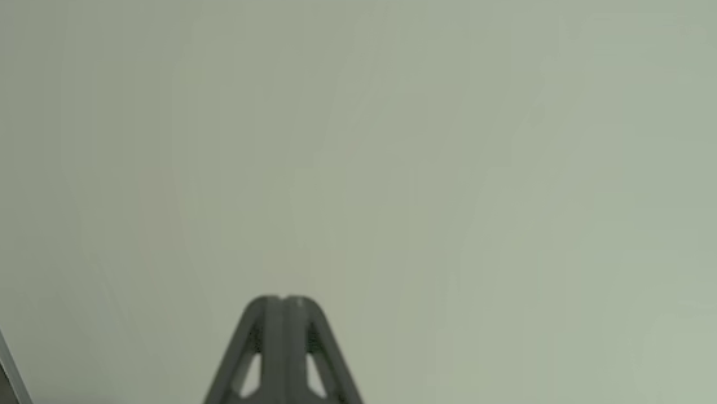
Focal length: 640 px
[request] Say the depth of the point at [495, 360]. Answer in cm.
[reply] 79.1
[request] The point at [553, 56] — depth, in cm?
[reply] 59.6
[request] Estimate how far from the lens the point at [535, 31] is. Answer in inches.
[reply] 23.0
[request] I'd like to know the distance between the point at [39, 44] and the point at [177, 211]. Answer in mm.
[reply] 208
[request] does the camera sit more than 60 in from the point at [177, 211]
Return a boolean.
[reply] false
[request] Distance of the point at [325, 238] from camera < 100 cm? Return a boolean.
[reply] true
